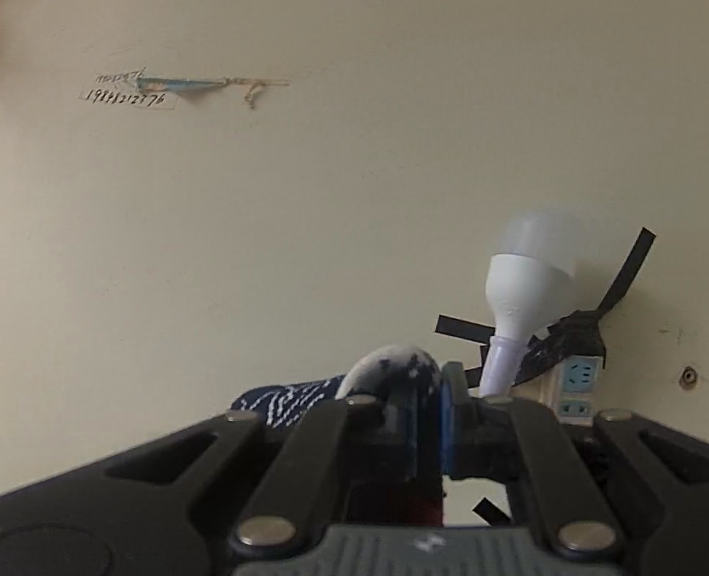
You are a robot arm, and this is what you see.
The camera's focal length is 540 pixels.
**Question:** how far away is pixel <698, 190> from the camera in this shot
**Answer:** 49.3 centimetres

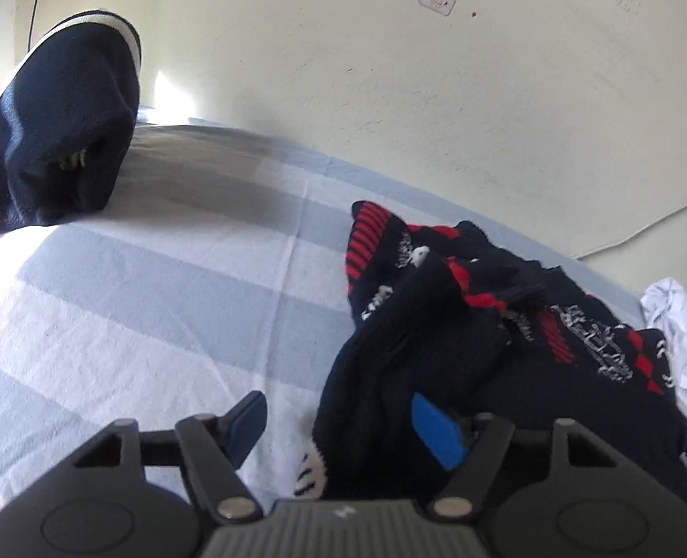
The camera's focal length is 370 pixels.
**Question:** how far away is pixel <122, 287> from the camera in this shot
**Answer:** 19.8 centimetres

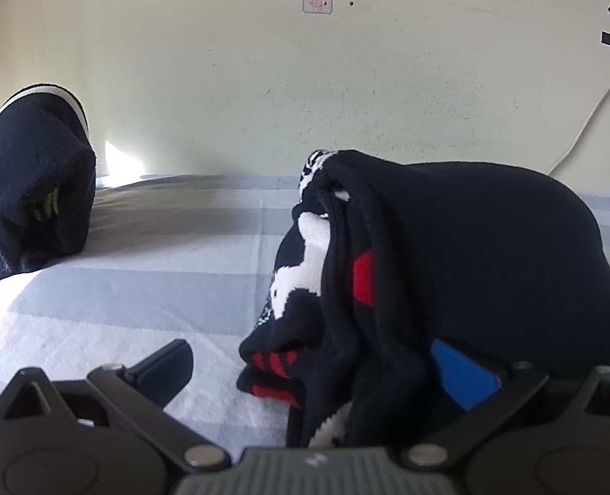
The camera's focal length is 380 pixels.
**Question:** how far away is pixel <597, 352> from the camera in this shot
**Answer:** 12.0 centimetres

